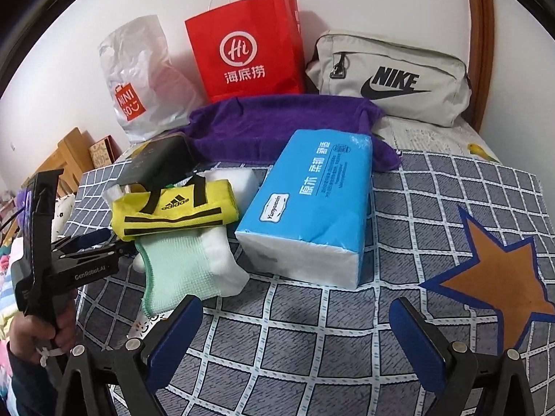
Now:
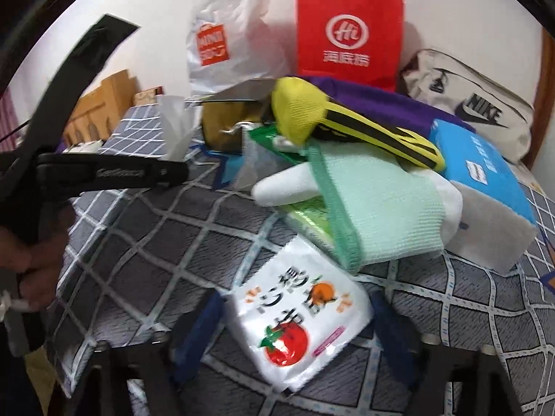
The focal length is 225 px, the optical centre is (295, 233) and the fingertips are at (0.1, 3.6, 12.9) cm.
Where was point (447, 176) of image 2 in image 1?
[238, 225]
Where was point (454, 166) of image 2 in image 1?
[251, 210]
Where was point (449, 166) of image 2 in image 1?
[248, 211]
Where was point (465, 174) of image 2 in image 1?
[256, 217]
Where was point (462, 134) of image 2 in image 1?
[312, 144]
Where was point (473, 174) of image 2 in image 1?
[266, 213]
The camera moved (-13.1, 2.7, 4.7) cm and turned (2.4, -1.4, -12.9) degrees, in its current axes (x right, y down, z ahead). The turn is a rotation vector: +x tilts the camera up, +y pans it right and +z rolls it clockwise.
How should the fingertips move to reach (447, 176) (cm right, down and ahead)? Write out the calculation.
In image 1: (238, 225)
Lens distortion: too large to triangulate
Estimated depth ≈ 11.6 cm
Right of the camera ≈ 9.7 cm
Down from the camera ≈ -3.6 cm
Offset = (right, down, depth) − fingertips = (9.7, -3.6, 11.6) − (0.1, 3.6, 12.9) = (9.6, -7.2, -1.3) cm
Between the fingers? no
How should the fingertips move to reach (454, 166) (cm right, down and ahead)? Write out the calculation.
In image 1: (251, 210)
Lens distortion: too large to triangulate
Estimated depth ≈ 11.8 cm
Right of the camera ≈ 10.7 cm
Down from the camera ≈ -4.5 cm
Offset = (right, down, depth) − fingertips = (10.7, -4.5, 11.8) − (0.1, 3.6, 12.9) = (10.6, -8.1, -1.1) cm
Between the fingers? no
